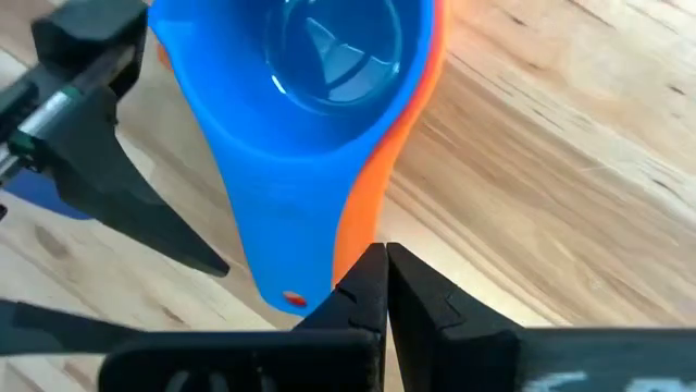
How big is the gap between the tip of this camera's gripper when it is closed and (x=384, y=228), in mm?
56

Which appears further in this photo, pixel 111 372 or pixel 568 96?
pixel 568 96

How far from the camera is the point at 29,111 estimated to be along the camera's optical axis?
11.6cm

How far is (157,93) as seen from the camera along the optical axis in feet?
0.598

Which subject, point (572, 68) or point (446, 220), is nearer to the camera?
point (572, 68)

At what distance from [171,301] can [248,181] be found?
0.521ft

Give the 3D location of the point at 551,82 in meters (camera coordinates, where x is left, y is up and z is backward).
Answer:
(-0.072, 0.042, -0.129)

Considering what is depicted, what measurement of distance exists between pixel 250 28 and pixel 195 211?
0.358ft

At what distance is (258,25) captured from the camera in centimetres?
13.4

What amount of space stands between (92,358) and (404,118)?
12.22 inches

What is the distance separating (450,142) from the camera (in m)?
0.145

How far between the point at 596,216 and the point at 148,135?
219mm

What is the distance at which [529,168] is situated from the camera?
0.456 feet

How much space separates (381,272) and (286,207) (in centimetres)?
4.1

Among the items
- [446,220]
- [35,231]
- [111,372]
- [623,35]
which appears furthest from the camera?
[35,231]

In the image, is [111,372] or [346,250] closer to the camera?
[111,372]

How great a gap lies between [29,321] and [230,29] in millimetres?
109

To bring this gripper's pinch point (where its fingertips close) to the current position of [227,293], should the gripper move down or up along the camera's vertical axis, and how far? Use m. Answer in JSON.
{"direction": "down", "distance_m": 0.038}

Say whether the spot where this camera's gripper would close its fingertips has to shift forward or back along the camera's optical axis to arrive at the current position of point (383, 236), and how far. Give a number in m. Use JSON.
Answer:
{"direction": "forward", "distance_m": 0.057}

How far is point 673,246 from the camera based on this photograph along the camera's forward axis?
0.132 m

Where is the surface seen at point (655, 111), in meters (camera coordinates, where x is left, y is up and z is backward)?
(-0.105, 0.030, -0.122)

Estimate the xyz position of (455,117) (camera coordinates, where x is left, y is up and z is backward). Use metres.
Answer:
(-0.040, 0.032, -0.142)

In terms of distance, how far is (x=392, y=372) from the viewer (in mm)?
187

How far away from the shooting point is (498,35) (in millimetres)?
130

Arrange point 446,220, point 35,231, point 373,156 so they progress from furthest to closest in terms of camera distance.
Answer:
point 35,231 → point 446,220 → point 373,156

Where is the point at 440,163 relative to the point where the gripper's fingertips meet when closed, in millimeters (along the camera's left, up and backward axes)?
(-26, 32, -40)

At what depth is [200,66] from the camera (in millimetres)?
108
